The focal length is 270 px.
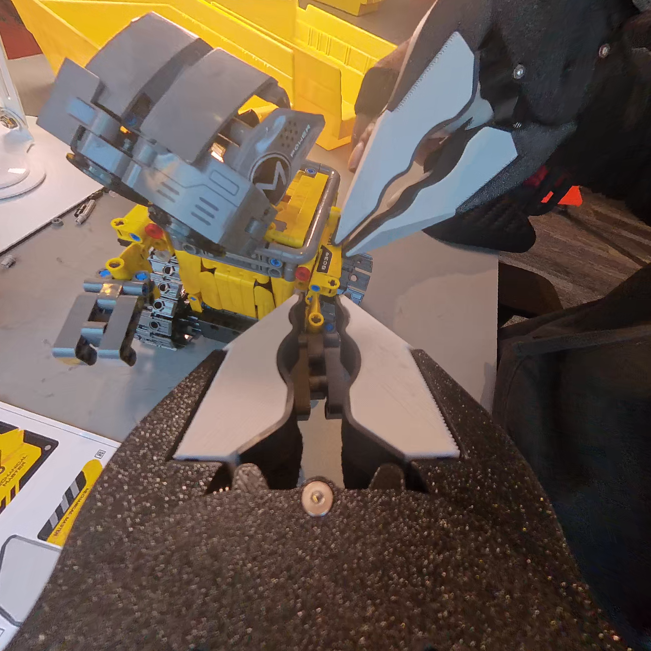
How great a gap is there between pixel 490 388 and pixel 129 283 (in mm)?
282

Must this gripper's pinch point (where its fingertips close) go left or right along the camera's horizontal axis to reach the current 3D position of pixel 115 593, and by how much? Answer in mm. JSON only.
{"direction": "left", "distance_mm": 31}

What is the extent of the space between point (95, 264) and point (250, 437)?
269mm

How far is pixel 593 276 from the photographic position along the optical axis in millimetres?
1647

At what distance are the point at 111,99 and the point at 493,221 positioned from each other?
41.2 cm

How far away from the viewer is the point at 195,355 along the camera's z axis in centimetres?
21.5

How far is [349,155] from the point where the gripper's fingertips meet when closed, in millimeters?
386

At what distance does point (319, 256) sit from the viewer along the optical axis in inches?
5.90

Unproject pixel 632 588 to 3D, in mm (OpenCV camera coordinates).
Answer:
(151, 129, 134)

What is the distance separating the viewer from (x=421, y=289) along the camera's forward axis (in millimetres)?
303

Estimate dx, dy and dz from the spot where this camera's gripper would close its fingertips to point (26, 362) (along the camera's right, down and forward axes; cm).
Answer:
(-20.8, 4.0, 3.8)

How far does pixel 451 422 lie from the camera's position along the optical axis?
0.071m

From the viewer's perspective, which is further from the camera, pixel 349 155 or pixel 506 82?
pixel 349 155

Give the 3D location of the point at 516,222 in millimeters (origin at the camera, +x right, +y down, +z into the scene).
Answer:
(266, -143, 380)

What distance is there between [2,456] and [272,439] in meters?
0.204

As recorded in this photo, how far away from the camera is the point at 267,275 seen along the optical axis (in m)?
0.150

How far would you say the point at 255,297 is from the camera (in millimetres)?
166

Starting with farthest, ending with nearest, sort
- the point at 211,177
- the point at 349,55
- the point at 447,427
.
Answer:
1. the point at 349,55
2. the point at 211,177
3. the point at 447,427

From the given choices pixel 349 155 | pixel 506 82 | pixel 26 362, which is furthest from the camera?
pixel 349 155

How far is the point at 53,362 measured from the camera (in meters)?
0.193

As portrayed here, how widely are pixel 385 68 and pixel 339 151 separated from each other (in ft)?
1.048

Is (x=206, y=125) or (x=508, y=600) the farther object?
(x=206, y=125)

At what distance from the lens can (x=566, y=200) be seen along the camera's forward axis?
1.920m

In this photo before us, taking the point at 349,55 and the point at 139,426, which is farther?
the point at 349,55

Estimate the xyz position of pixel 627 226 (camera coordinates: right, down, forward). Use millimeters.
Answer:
(2351, -769, 2124)

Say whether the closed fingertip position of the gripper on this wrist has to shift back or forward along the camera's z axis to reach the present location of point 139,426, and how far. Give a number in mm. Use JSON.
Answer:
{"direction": "back", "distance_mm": 82}
